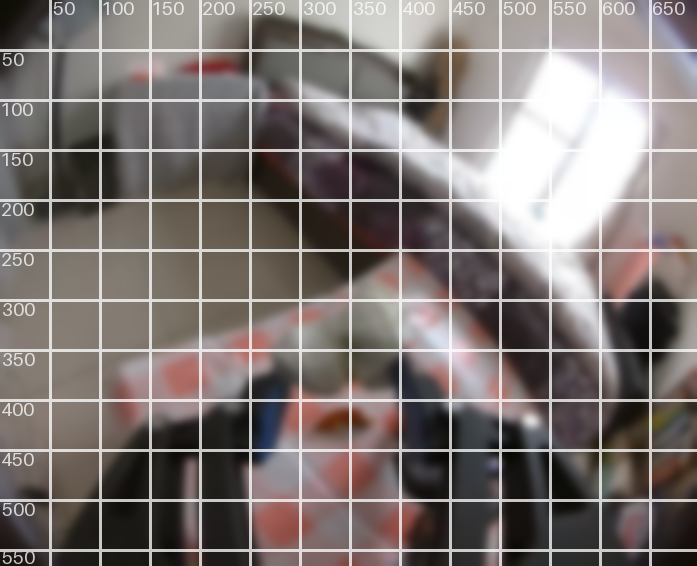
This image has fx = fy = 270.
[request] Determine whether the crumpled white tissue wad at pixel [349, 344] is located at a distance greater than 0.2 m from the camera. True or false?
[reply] False
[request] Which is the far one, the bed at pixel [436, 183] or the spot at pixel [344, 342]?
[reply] The bed at pixel [436, 183]
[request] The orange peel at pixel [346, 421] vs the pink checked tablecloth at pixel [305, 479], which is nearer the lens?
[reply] The pink checked tablecloth
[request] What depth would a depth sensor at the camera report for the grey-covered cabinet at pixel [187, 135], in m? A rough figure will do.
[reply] ~0.84 m
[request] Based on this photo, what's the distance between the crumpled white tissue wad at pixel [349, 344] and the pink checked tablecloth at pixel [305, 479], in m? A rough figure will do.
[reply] ~0.27 m
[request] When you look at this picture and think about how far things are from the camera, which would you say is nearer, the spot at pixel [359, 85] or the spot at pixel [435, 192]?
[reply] The spot at pixel [435, 192]
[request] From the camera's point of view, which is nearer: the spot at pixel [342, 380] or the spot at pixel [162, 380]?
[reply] The spot at pixel [342, 380]
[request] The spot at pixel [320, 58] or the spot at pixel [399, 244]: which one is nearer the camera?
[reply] The spot at pixel [399, 244]
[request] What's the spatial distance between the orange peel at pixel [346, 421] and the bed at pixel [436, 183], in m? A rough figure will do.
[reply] ~0.72 m
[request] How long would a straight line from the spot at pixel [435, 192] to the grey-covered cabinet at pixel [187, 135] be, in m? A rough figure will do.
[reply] ~0.99 m
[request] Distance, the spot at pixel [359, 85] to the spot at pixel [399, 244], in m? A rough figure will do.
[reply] ~1.61 m
